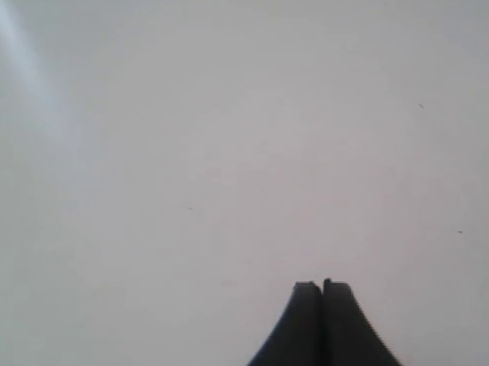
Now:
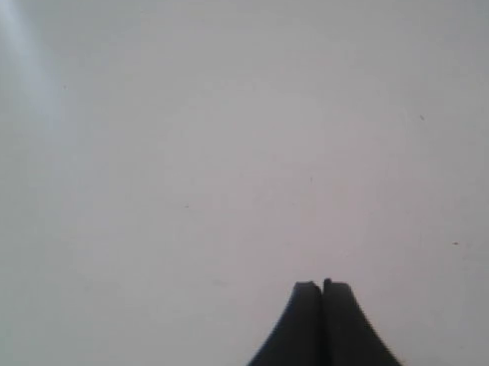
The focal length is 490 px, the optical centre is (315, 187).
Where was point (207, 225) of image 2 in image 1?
[206, 229]
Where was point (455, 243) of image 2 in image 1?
[459, 234]
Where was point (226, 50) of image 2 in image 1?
[219, 50]
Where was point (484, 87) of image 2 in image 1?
[482, 72]
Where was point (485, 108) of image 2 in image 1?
[484, 93]
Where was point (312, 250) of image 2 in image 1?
[314, 249]
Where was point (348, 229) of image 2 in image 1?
[349, 225]
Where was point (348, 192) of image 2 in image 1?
[348, 188]
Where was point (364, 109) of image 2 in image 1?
[361, 101]
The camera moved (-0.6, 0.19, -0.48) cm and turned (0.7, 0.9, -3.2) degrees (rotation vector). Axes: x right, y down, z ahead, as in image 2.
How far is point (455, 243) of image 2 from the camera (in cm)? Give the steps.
Same point in image 1: (459, 234)
Lens distortion: small
Corrected for the turn = (459, 234) rotated by (-0.7, -0.9, 3.2) degrees = (448, 248)
Parallax in x = 448 - 455 = -7 px, too small to triangulate
Depth: about 31.4 cm
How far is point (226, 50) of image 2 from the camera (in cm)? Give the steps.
Same point in image 1: (219, 50)
Lens distortion: small
Corrected for the turn = (219, 50) rotated by (-0.7, -0.9, 3.2) degrees = (219, 51)
Parallax in x = 219 - 226 = -7 px, too small to triangulate
Depth: about 48.9 cm
